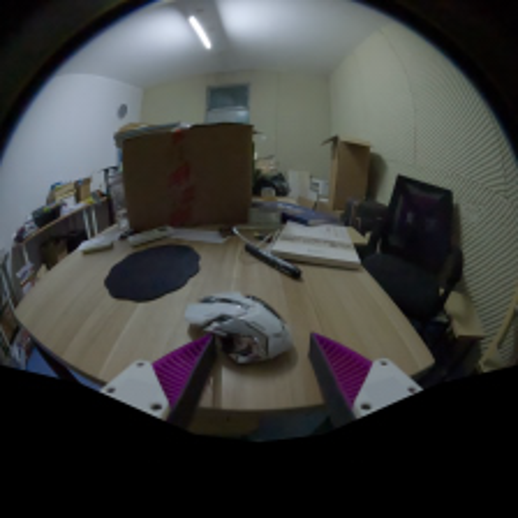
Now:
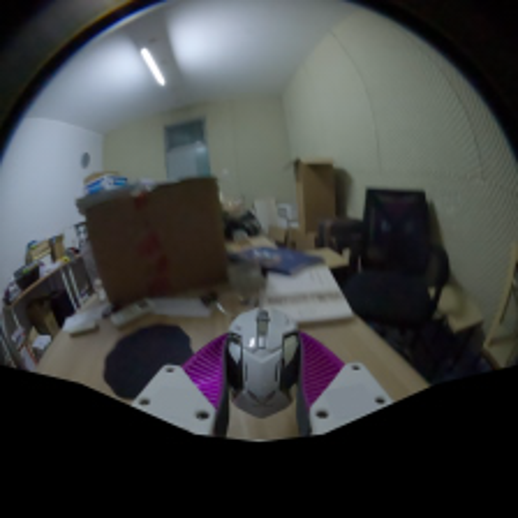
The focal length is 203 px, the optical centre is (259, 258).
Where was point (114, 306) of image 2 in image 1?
[133, 230]
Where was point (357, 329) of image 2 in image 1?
[362, 278]
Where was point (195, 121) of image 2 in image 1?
[239, 85]
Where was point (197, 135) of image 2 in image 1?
[240, 99]
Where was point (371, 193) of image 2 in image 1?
[401, 180]
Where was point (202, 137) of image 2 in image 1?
[245, 102]
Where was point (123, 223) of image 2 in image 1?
[158, 154]
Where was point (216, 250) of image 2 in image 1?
[241, 191]
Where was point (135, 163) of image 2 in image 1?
[173, 117]
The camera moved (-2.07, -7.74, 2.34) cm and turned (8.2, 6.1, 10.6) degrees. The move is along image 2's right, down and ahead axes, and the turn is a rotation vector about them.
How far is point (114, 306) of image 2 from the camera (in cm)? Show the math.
In image 1: (133, 230)
Lens distortion: too large to triangulate
Depth by eye ≈ 49.0 cm
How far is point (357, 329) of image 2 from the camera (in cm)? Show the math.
In image 1: (362, 278)
Lens distortion: too large to triangulate
Depth by eye ≈ 32.0 cm
